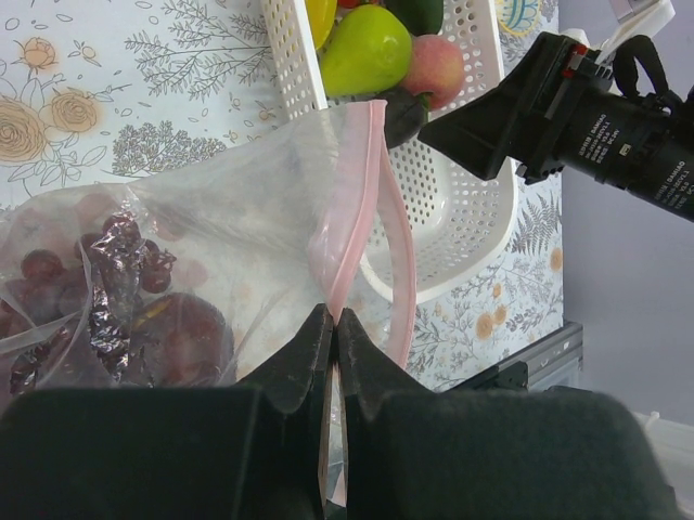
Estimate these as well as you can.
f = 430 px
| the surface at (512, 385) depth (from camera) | 64.4 cm |
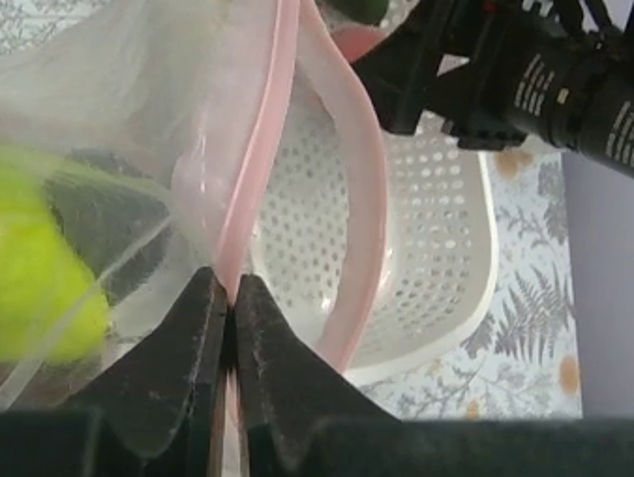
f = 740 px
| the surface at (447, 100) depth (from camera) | 42.6 cm |
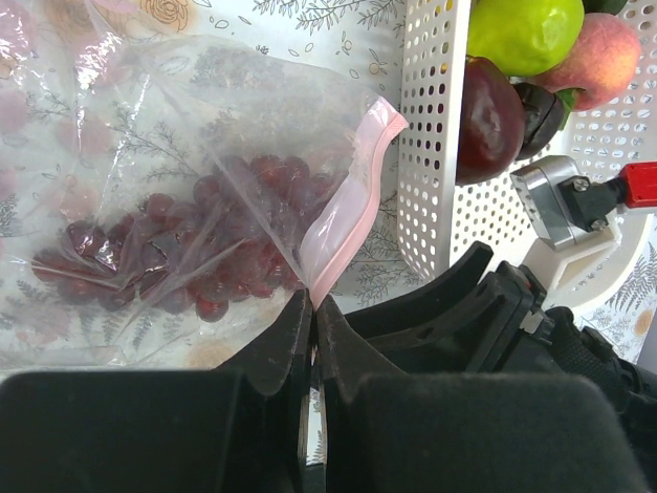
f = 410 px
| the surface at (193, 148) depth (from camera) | 26.2 cm |
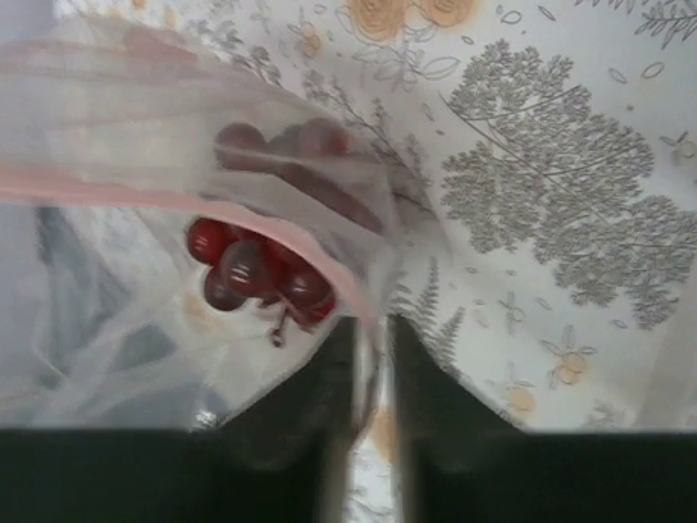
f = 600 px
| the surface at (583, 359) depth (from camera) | 24.5 cm |
